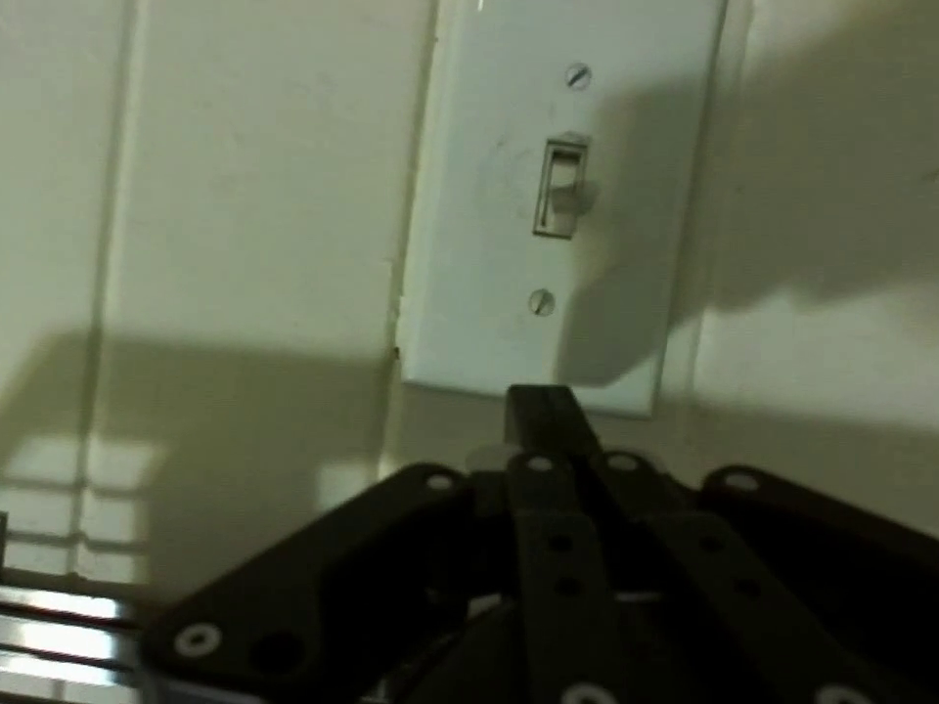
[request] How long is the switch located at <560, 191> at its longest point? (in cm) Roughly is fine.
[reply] 3
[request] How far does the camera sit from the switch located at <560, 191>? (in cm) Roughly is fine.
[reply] 19
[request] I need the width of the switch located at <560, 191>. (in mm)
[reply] 13
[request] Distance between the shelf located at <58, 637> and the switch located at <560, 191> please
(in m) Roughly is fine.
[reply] 0.19
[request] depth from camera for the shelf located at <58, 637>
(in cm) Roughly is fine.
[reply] 20
